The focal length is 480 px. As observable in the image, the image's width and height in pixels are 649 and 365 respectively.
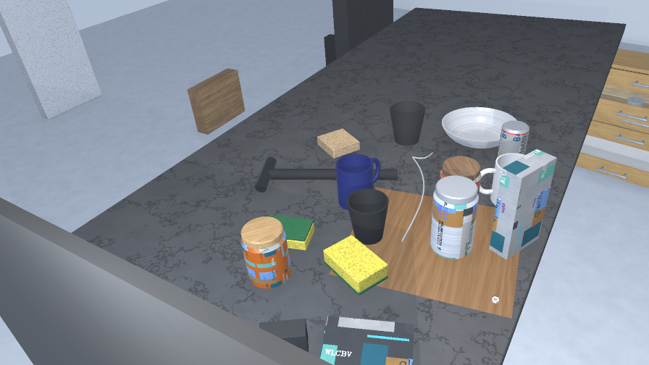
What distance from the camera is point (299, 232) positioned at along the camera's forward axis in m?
0.91

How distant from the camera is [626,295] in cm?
154.7

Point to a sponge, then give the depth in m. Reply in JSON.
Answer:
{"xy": [356, 264], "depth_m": 0.819}

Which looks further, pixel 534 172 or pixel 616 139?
pixel 616 139

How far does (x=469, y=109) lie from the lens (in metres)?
1.25

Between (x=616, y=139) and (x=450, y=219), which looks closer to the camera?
(x=450, y=219)

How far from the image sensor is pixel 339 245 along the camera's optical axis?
33.94 inches

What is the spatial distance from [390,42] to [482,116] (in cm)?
73.2

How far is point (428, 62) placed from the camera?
1.65 meters

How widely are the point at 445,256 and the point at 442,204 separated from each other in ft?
0.36

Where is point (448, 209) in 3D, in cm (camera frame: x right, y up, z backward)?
(20.6, -4.5, -79.6)

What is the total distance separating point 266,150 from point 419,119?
1.288 feet

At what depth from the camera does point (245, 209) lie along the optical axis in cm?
103.1

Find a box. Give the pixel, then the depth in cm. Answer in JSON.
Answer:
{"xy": [521, 203], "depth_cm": 78.5}

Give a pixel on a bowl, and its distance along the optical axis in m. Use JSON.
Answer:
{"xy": [476, 126], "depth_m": 1.239}

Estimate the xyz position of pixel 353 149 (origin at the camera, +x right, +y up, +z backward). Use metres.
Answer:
(0.073, 0.082, -1.192)

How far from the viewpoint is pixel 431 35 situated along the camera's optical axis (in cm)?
188.8

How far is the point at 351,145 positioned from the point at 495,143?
0.34m

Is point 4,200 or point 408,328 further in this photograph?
point 408,328

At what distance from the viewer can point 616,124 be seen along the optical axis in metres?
2.11

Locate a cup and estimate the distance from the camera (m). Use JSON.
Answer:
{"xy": [407, 124], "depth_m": 1.156}
